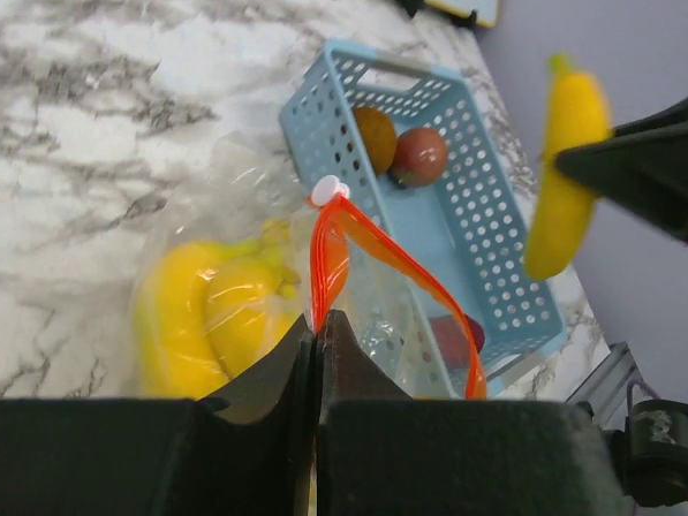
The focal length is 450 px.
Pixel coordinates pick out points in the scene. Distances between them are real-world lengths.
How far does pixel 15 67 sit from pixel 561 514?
350 millimetres

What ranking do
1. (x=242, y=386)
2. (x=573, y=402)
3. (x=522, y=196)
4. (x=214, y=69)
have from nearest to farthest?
(x=242, y=386) → (x=214, y=69) → (x=573, y=402) → (x=522, y=196)

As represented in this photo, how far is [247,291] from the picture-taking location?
239 millimetres

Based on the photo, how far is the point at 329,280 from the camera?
5.41 inches

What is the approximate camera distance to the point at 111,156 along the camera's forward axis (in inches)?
11.50

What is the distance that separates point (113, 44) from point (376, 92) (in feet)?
0.744

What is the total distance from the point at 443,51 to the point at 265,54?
13.91 inches

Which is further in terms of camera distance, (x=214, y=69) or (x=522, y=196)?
(x=522, y=196)

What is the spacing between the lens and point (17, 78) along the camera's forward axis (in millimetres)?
271

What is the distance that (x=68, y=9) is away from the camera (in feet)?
1.009

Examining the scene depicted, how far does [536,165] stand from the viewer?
758 mm

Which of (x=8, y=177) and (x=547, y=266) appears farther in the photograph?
(x=547, y=266)

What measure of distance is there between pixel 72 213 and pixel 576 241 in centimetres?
31.7

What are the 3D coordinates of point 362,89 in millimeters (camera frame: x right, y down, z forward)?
(17, -156, 418)

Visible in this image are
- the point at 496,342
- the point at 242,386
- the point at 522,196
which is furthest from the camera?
the point at 522,196

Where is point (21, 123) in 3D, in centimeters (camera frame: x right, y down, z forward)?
(-19.0, -7.9, 26.4)

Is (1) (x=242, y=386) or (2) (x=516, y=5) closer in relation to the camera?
(1) (x=242, y=386)

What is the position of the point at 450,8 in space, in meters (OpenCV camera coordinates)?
(0.159, -0.373, 0.675)

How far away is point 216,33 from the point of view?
388mm

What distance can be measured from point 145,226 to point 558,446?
0.982 feet

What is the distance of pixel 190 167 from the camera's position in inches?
12.90

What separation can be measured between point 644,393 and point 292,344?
0.803 metres

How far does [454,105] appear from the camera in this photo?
487 millimetres
